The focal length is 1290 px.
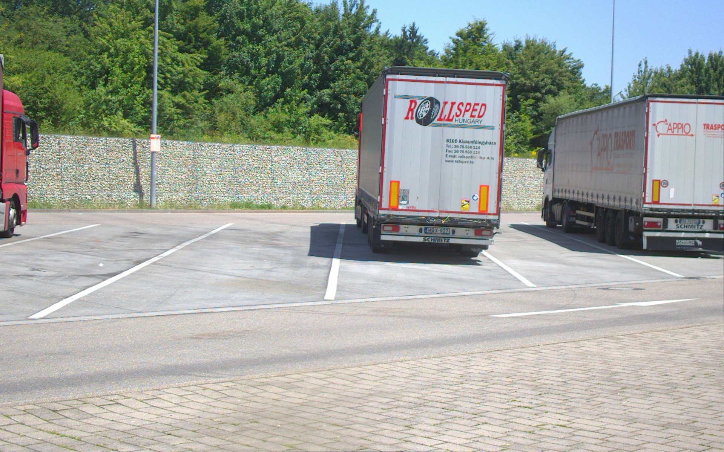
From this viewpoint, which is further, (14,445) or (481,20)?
(481,20)

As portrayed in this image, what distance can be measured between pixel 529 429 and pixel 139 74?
44.6 metres

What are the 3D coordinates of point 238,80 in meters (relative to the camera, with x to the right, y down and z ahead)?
(-5.20, -6.03, 55.62)

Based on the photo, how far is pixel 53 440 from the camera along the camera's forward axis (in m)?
7.20

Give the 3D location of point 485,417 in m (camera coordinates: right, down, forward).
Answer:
(0.81, 1.25, 8.29)

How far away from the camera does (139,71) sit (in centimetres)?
5121

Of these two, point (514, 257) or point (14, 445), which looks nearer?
point (14, 445)

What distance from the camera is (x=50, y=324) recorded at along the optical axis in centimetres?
1504

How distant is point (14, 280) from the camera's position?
19.9m

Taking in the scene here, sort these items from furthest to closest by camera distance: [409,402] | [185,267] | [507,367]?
[185,267] → [507,367] → [409,402]

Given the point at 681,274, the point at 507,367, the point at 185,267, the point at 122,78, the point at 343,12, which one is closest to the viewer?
the point at 507,367

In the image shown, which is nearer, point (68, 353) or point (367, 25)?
point (68, 353)

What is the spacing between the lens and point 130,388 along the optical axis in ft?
31.8

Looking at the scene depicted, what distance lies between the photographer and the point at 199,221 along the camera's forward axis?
3996cm

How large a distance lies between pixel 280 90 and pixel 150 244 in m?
28.8

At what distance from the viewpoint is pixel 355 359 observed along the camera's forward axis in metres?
11.7

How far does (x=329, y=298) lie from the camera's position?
19071 millimetres

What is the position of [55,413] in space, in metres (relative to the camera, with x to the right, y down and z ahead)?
(-1.84, 1.15, 7.81)

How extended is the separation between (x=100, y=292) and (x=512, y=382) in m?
10.2

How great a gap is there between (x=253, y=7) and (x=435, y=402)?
1961 inches

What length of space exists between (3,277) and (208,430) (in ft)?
43.5

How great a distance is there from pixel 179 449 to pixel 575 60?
68.2 m

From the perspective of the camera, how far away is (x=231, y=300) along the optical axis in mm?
18465
